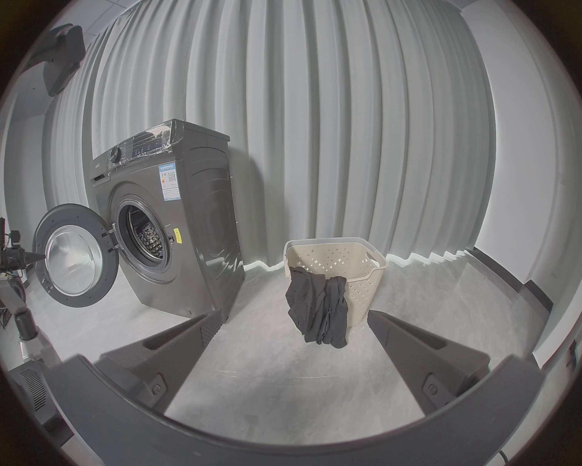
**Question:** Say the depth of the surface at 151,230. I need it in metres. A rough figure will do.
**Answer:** approximately 0.67 m

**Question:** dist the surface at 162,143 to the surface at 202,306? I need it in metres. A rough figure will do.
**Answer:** approximately 0.64 m

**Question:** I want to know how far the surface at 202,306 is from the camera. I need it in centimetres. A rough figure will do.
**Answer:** approximately 60 cm

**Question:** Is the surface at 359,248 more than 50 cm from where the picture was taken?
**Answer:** yes

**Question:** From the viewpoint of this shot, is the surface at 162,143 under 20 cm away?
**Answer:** no

